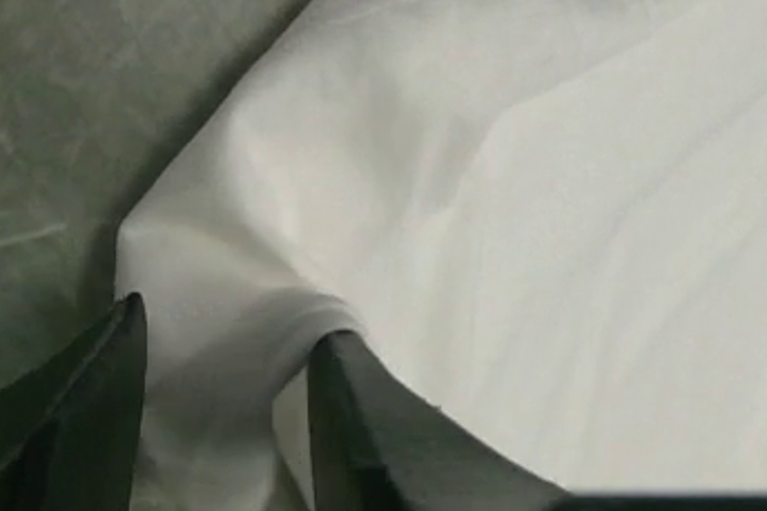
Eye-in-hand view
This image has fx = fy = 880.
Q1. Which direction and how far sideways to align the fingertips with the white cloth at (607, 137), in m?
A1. 0.11 meters right

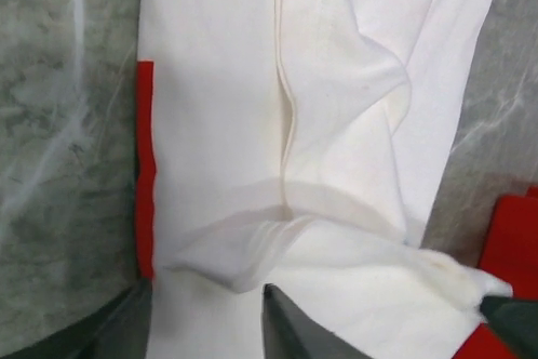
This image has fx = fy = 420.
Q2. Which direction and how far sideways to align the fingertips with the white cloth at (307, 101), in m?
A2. 0.04 meters right

